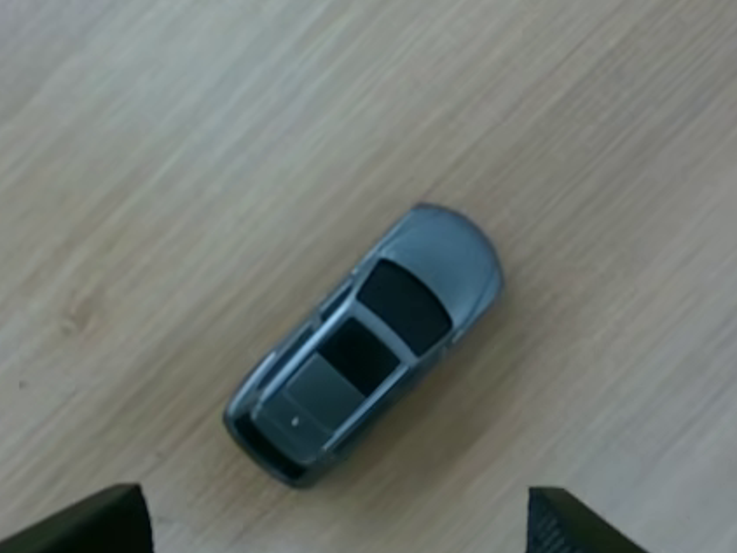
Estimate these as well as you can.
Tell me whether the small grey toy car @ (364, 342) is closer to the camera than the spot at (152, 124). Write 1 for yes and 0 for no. 1
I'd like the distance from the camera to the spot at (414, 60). The depth is 157 millimetres.
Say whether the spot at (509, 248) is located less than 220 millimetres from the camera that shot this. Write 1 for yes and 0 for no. 1
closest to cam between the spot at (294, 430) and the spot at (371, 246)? That's the spot at (294, 430).
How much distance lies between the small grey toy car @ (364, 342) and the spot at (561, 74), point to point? Roughly 79 millimetres.
